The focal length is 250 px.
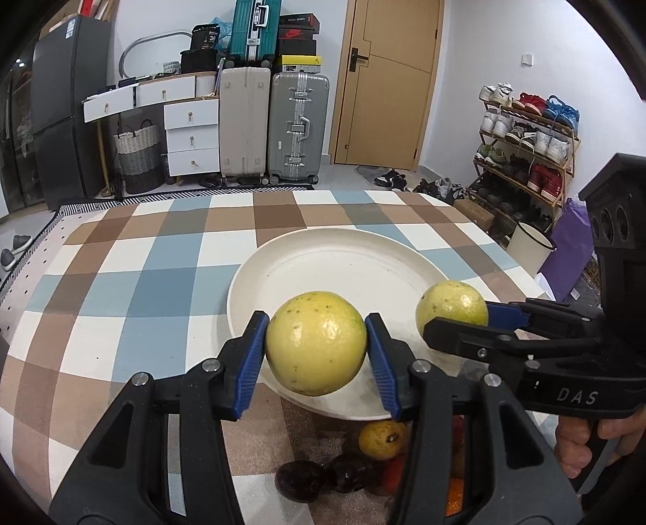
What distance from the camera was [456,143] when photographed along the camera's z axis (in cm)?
184.9

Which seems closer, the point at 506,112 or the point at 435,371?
the point at 435,371

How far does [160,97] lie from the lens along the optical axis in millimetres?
1085

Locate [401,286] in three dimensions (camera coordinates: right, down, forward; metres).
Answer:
(0.087, 0.034, 0.242)

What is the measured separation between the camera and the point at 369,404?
0.142m

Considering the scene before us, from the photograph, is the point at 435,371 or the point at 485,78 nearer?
the point at 435,371

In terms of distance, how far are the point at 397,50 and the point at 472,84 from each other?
2.381 feet

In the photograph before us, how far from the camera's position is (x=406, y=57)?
64.24 inches

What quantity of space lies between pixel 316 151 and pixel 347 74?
35.15 inches

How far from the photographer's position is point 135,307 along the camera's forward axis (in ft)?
0.577

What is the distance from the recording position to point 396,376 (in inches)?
2.79

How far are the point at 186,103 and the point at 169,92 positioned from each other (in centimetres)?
15.1

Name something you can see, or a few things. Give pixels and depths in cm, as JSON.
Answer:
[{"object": "checked tablecloth", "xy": [133, 282], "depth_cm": 19.8}, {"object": "yellow-green round fruit", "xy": [315, 343], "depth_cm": 8.8}, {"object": "white plate", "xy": [343, 274], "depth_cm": 24.5}, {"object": "small yellow fruit", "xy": [382, 438], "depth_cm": 10.6}]

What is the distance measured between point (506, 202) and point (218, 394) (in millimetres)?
1699

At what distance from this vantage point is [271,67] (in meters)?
1.270

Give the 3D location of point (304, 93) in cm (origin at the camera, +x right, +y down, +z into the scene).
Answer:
(-7.4, -96.4, 127.0)

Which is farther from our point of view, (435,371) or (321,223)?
(321,223)

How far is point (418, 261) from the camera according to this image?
0.796ft
